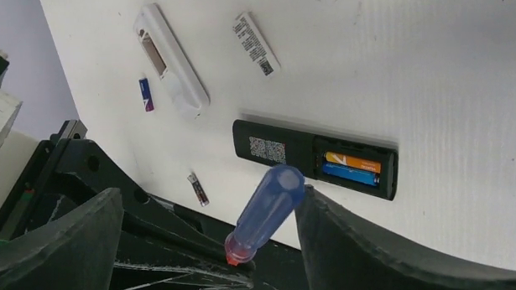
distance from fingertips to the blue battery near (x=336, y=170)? 16.0 centimeters
